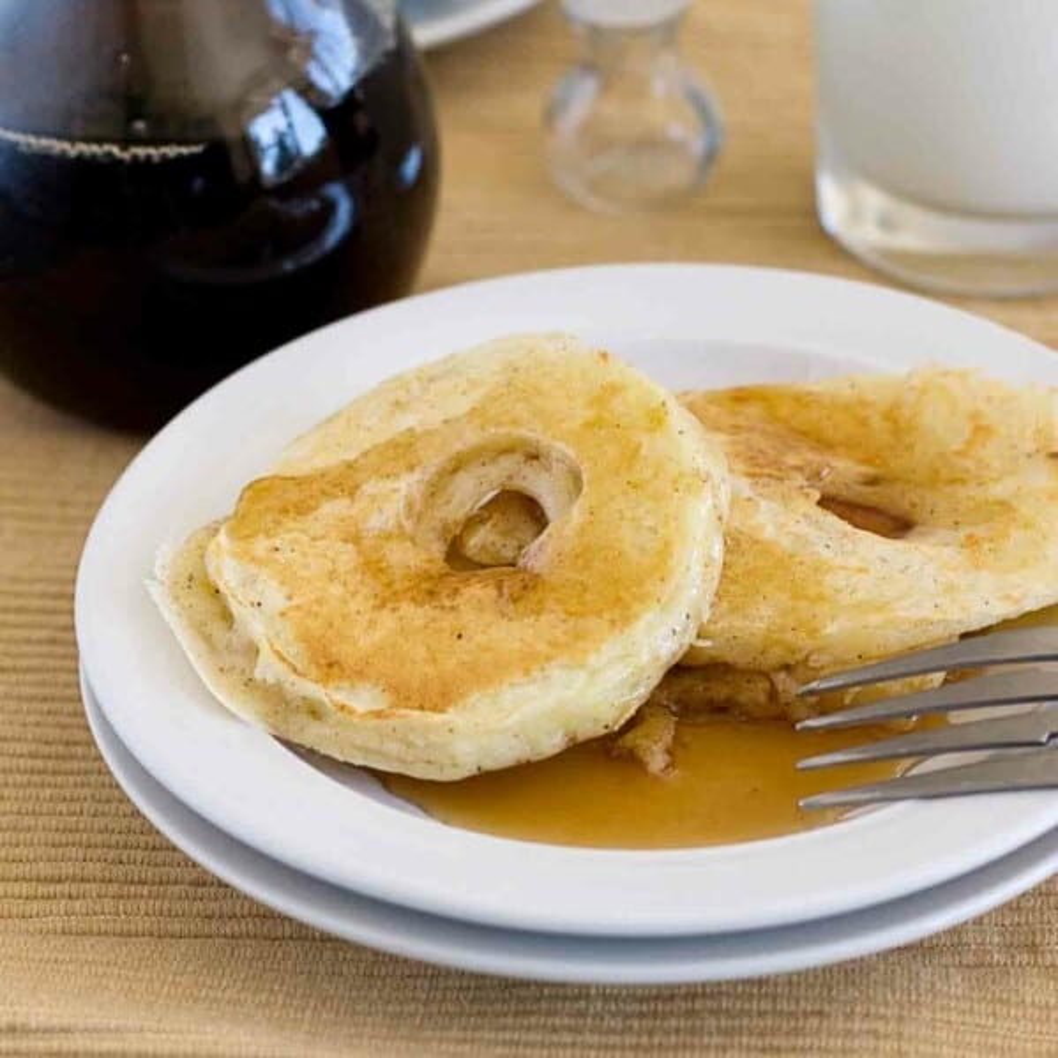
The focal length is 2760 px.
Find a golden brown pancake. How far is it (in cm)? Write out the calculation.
Position in the image: (431, 622)
Edge pixels: (193, 659), (723, 468)
Size in pixels = √((723 − 193)² + (659 − 468)²) = 563 px
Physical size ≈ 9.7 cm
Distance from the camera = focal length × physical size ÷ size in pixels = 2760 × 9.7 ÷ 563 = 47.6 cm
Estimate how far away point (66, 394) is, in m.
0.611
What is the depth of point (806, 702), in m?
0.484
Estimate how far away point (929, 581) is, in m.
0.475
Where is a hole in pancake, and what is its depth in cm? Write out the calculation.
Position in the image: (495, 502)
Edge pixels: (412, 534), (580, 468)
Size in pixels = √((580 − 412)² + (534 − 468)²) = 180 px
Physical size ≈ 3.3 cm
Distance from the camera = focal length × physical size ÷ size in pixels = 2760 × 3.3 ÷ 180 = 50.6 cm
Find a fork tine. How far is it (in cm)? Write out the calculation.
Position in the image: (949, 739)
Edge pixels: (797, 763), (1057, 723)
Size in pixels = √((1057 − 797)² + (763 − 723)²) = 263 px
Physical size ≈ 4.3 cm
Distance from the camera = focal length × physical size ÷ size in pixels = 2760 × 4.3 ÷ 263 = 45.1 cm
